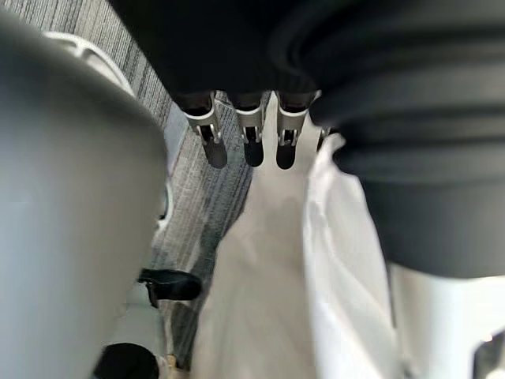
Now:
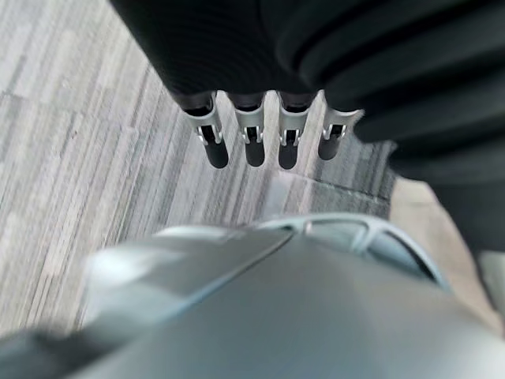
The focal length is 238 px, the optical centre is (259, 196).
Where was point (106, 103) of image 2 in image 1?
out of view
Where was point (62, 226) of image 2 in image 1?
out of view
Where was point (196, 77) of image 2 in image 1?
on the gripper
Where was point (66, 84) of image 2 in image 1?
out of view
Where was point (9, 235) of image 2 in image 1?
out of view
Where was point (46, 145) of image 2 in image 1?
out of view
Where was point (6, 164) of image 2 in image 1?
out of view
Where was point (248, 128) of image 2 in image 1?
on the gripper
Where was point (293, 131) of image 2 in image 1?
on the gripper
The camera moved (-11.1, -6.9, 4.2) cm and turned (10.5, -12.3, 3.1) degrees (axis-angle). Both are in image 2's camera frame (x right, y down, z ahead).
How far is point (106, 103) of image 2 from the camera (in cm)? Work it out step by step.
Match in image 1: out of view, so can't triangulate
Depth by eye ≈ 45.6 cm
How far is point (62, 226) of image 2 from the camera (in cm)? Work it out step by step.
Match in image 1: out of view, so can't triangulate
Depth by eye ≈ 43.8 cm
